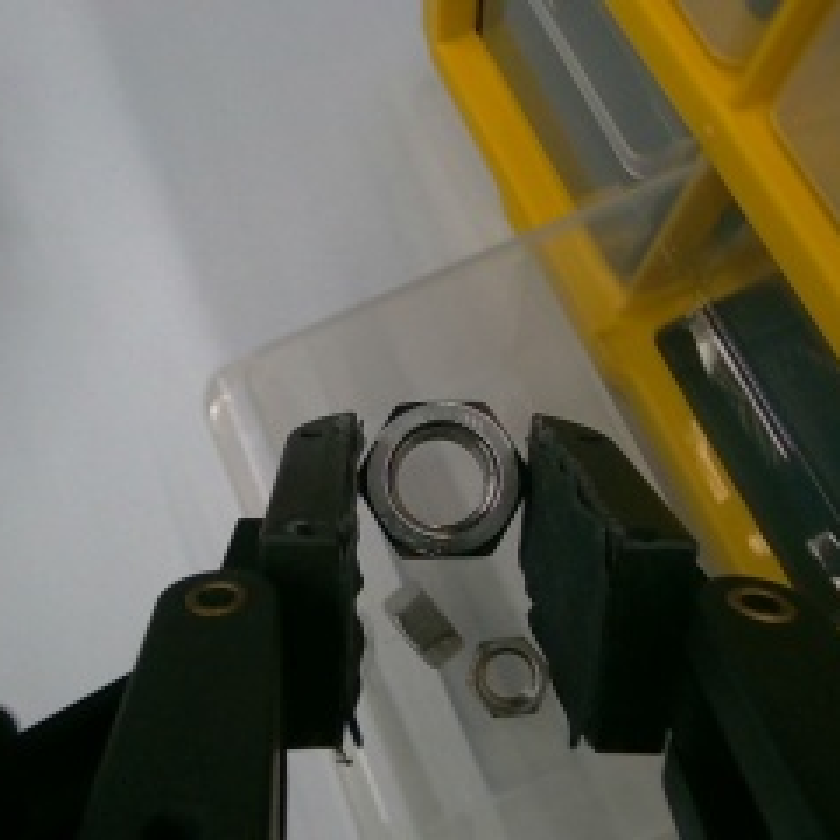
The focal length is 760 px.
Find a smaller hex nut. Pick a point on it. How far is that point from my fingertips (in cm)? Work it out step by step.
Where the fingertips would meet: pixel (426, 464), depth ≈ 11.2 cm
Smaller hex nut: pixel (509, 705), depth ≈ 23.5 cm
Forward = object depth - fingertip depth = 23.5 - 11.2 = 12.3 cm
Right of the fingertips ≈ 3.5 cm
Down from the fingertips ≈ 8.2 cm
Straight-line distance = √(forward² + right² + down²) = √(12.3² + 3.5² + 8.2²) = 15.2 cm
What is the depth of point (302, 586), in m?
0.073
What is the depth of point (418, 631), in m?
0.242
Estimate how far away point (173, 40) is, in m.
0.322
